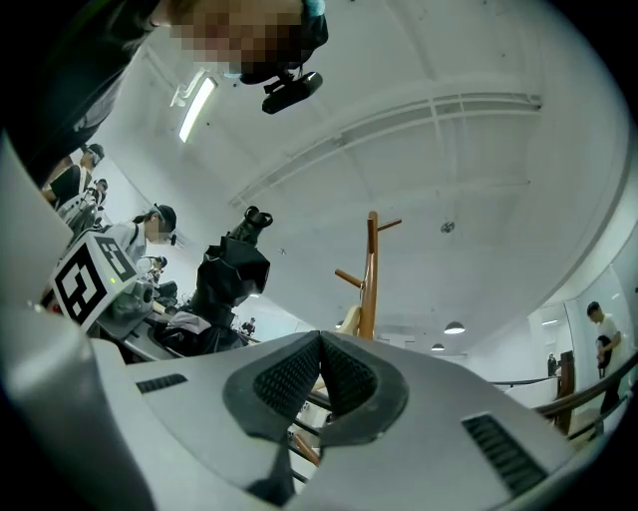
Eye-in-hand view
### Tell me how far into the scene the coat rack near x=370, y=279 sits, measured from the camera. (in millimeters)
356 millimeters

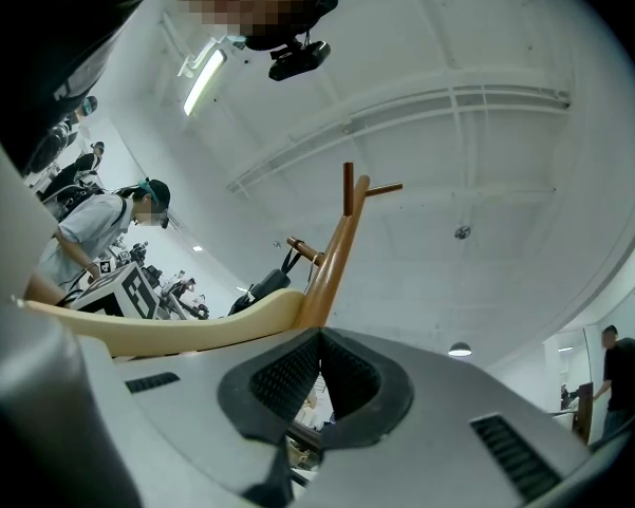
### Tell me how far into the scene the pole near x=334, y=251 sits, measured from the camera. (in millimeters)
217 millimeters

